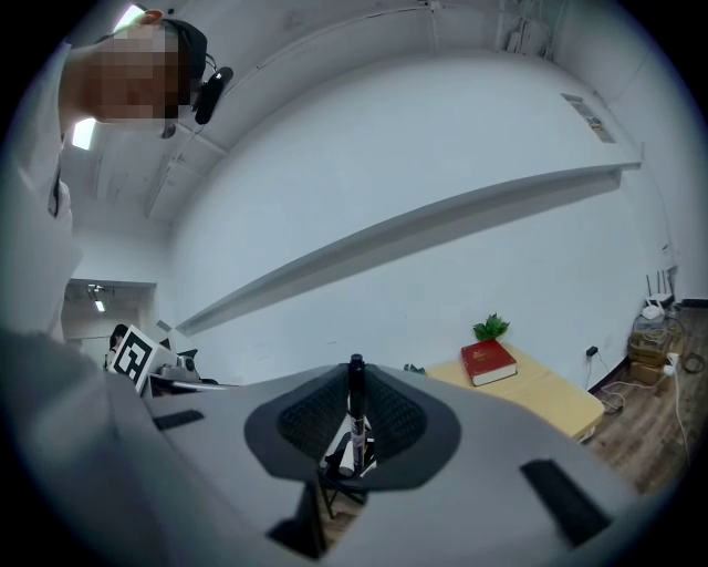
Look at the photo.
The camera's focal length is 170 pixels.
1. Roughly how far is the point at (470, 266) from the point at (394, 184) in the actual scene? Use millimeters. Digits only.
561
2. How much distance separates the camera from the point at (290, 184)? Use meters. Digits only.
0.937
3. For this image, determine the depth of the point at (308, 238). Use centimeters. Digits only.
86.1
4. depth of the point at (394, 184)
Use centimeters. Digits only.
73.0
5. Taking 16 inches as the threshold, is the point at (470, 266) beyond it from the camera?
yes
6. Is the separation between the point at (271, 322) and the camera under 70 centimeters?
no
